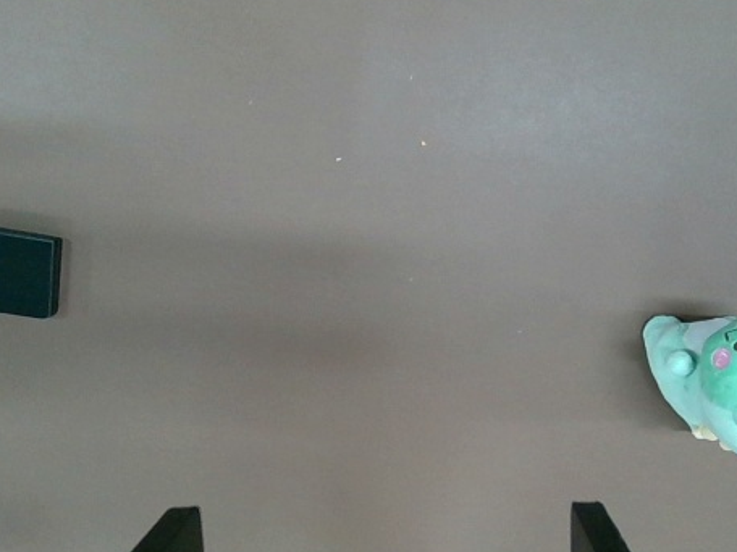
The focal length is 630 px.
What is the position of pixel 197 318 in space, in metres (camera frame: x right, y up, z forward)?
(-0.173, -0.044, 0.658)

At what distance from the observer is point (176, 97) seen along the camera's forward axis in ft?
2.032

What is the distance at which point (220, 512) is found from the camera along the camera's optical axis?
0.697m

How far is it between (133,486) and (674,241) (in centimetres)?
62.8

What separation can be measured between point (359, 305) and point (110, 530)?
38.2cm

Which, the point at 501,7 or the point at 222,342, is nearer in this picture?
the point at 501,7

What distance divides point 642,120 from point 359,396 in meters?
0.394

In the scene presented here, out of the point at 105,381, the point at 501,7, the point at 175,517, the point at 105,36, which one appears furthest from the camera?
the point at 105,381

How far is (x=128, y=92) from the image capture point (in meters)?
0.623

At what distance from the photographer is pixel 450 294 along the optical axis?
0.628 metres

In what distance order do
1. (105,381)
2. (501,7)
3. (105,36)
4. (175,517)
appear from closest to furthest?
(175,517) → (501,7) → (105,36) → (105,381)

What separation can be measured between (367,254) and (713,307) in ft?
1.165

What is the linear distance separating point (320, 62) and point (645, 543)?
61.1 centimetres

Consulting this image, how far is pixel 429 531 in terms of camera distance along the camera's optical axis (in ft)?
2.223

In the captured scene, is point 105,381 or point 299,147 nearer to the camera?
point 299,147

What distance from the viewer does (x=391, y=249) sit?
2.053 ft

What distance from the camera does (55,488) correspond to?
0.710 metres

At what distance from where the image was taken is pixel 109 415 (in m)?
0.688

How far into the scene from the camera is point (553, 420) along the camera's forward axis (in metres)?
0.641

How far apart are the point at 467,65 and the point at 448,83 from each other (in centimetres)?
2.4

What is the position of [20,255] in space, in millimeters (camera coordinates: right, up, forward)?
(-340, 20, 647)

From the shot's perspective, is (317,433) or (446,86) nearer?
(446,86)

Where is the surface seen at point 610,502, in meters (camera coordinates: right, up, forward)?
(0.262, -0.247, 0.651)
